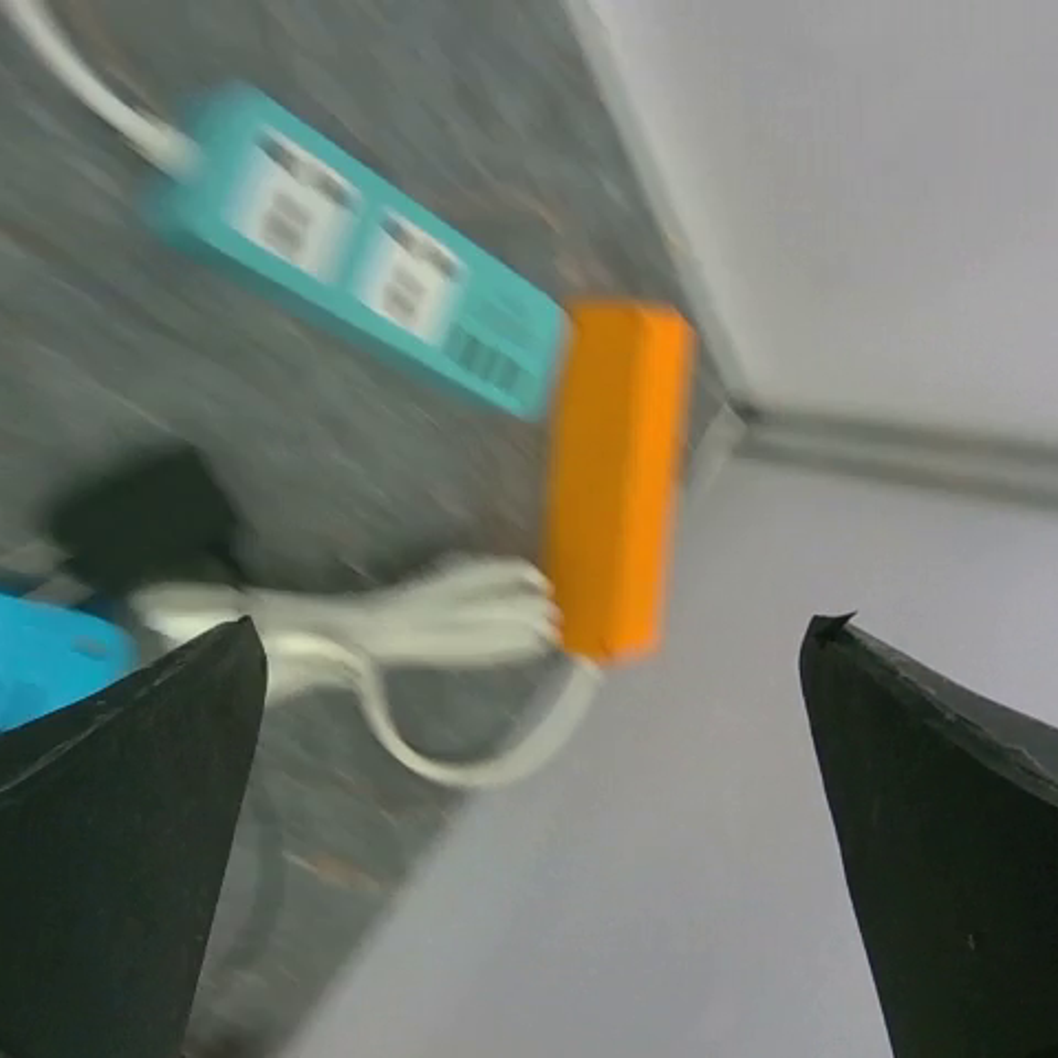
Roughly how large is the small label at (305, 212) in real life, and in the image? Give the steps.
Physical size: about 3.4 cm
Edges: (249, 179), (344, 235)
Apparent size = sqrt((344 - 249)^2 + (235 - 179)^2) = 110 px
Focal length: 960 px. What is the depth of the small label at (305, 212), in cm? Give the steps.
Depth = focal length * physical size / apparent size = 960 * 3.4 / 110 = 29.7 cm
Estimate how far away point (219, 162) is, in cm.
27.5
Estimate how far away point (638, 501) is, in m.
0.416
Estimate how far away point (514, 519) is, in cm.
43.2
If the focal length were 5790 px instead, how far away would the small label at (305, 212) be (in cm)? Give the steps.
Depth = focal length * physical size / apparent size = 5790 * 3.4 / 110 = 179.0 cm
